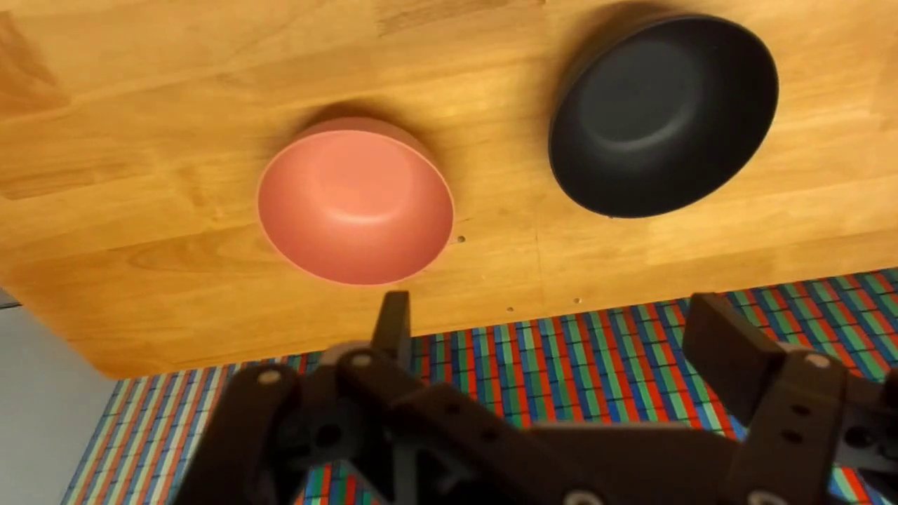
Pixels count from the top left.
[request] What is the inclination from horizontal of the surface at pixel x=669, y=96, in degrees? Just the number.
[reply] 2
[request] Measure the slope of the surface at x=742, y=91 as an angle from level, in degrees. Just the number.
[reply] 65
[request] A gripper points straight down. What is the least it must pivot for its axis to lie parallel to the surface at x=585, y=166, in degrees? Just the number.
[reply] 27
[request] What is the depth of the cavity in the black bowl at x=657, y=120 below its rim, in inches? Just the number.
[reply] 2.3
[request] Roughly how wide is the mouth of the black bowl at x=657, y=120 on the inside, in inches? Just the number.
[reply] 6.5
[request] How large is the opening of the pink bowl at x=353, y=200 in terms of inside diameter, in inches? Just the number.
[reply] 6.4
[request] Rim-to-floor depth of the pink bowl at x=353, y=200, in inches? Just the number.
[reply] 2.4
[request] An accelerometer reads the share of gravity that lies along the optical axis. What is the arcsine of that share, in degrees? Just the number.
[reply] 47
